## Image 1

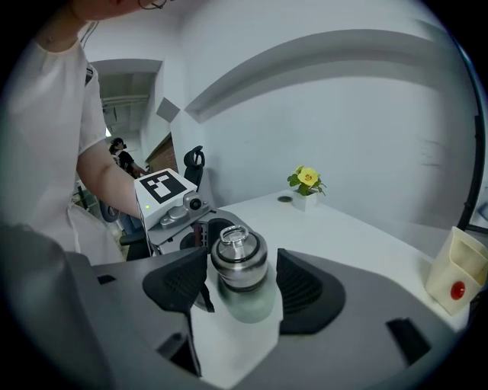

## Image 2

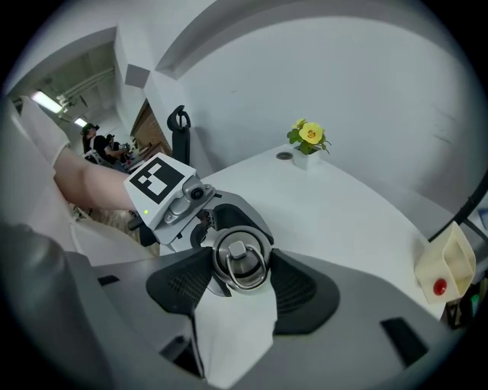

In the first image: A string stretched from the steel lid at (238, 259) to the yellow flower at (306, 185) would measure 0.32 meters.
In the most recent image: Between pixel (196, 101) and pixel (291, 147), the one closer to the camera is pixel (291, 147).
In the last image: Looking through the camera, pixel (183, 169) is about 0.14 meters away.
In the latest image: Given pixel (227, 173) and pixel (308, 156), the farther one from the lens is pixel (227, 173).
